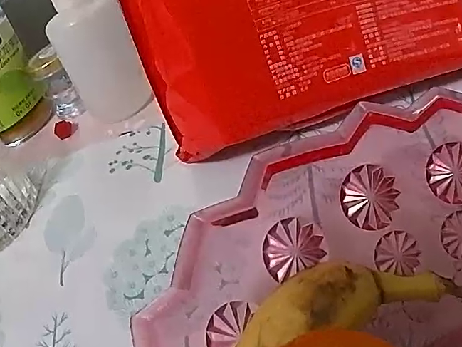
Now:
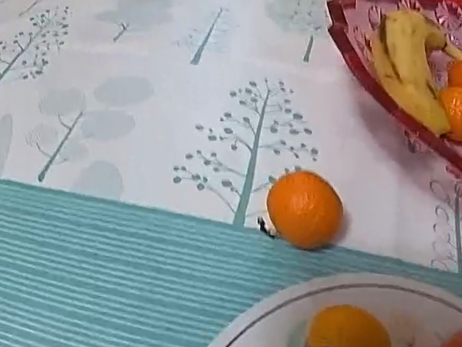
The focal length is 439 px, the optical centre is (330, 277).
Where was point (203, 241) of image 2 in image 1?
out of view
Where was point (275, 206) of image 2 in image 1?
out of view
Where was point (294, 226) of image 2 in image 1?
out of view
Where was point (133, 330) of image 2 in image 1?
out of view
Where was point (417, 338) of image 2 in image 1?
out of view
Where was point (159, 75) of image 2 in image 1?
out of view
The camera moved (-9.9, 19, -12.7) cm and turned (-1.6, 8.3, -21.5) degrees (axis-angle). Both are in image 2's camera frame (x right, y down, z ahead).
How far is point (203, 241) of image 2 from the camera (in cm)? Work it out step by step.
Match in image 1: out of view, so can't triangulate
Depth by eye ≈ 22.1 cm
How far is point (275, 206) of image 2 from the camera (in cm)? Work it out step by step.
Match in image 1: out of view, so can't triangulate
Depth by eye ≈ 20.6 cm
